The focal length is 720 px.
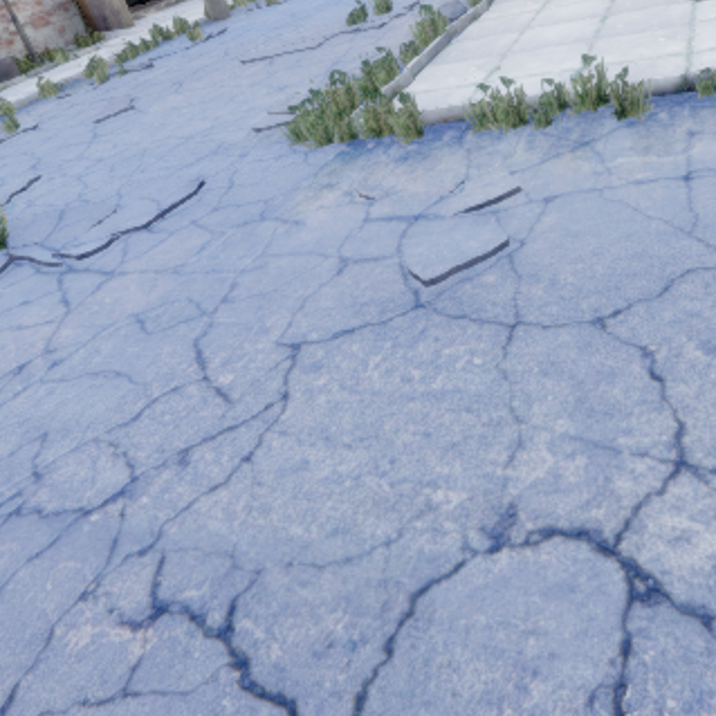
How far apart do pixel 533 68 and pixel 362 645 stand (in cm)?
602

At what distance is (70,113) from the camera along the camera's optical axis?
11.7 m

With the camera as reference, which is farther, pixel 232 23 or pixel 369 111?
pixel 232 23

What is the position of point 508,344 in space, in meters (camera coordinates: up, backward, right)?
(0.08, -3.36, 0.72)

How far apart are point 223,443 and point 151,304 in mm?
1775

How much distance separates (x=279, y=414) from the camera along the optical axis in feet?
11.5

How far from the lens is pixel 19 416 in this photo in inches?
167

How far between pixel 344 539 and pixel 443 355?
1041 millimetres

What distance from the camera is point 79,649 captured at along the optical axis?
2.82m

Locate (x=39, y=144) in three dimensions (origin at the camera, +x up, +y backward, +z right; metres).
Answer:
(3.06, -10.26, -4.42)

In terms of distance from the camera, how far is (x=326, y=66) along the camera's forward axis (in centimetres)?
949

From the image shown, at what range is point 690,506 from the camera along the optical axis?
2387 millimetres

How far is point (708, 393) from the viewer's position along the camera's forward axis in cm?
272

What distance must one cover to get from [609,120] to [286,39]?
344 inches

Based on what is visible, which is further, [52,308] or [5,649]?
[52,308]

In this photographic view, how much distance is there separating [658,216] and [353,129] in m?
3.40

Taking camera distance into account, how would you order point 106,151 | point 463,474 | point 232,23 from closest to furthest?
point 463,474 < point 106,151 < point 232,23

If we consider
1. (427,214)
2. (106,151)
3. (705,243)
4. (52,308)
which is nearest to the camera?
(705,243)

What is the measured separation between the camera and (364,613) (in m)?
2.52

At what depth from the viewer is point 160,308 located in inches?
189

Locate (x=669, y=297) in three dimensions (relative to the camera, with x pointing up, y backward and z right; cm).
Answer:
(29, -325, 148)

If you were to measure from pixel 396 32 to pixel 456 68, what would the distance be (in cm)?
312

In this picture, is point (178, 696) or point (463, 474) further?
point (463, 474)
